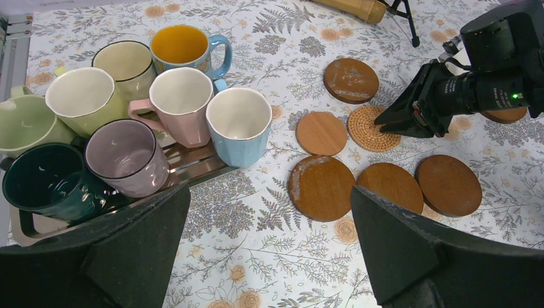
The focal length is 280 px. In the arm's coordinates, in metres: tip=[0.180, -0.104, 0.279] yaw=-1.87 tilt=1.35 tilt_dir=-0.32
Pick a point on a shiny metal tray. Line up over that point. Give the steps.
Shiny metal tray: pixel (197, 165)
Spot straight below the gripper: (255, 257)
Gap right in the image ≈ -0.097 m
Gap up in the image ≈ 0.138 m
Image right, in the arm's axes = (cos(yaw), sin(yaw)) = (cos(-1.87), sin(-1.87)) = (-0.295, -0.956)
Image up, in the arm's axes = (-sin(yaw), cos(yaw)) = (0.956, -0.295)
Move = gap right × image right + gap up × image up = -0.097 × (-0.295, -0.956) + 0.138 × (0.956, -0.295) = (0.161, 0.052) m
Goal = tip + move = (0.180, -0.104) + (0.161, 0.052) = (0.341, -0.052) m
Length of the move = √(0.161² + 0.052²) = 0.169 m
Lined up before the move (within 0.02 m)? 0.169 ≥ 0.02, so no
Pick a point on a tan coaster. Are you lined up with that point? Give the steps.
Tan coaster: pixel (376, 141)
Spot straight below the gripper: (255, 257)
Gap right in the image ≈ 0.208 m
Gap up in the image ≈ 0.196 m
Image right, in the arm's axes = (cos(yaw), sin(yaw)) = (cos(-1.87), sin(-1.87)) = (-0.295, -0.956)
Image up, in the arm's axes = (-sin(yaw), cos(yaw)) = (0.956, -0.295)
Move = gap right × image right + gap up × image up = 0.208 × (-0.295, -0.956) + 0.196 × (0.956, -0.295) = (0.126, -0.257) m
Goal = tip + move = (0.180, -0.104) + (0.126, -0.257) = (0.306, -0.361) m
Length of the move = √(0.126² + (-0.257)²) = 0.286 m
Lined up (within 0.02 m)? 0.286 ≥ 0.02, so no
